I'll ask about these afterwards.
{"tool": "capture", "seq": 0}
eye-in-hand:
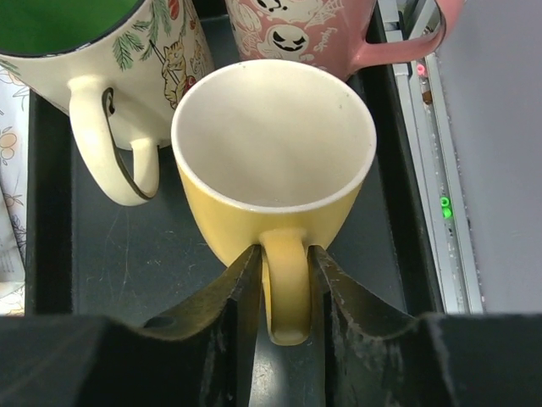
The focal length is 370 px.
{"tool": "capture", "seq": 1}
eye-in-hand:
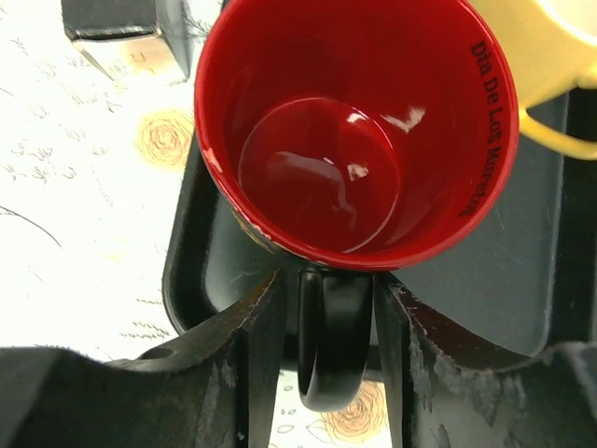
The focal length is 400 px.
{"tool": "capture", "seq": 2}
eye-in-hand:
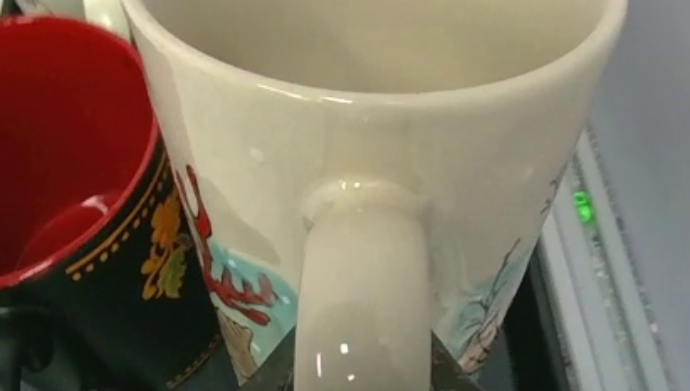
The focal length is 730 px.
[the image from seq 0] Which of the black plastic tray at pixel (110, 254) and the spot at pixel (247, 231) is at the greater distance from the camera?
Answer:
the black plastic tray at pixel (110, 254)
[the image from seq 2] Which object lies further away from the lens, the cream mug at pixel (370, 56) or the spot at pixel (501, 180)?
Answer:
the cream mug at pixel (370, 56)
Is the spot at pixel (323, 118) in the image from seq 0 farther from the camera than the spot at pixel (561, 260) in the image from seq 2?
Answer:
no
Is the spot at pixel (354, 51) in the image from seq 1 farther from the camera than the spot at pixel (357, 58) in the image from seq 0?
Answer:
no
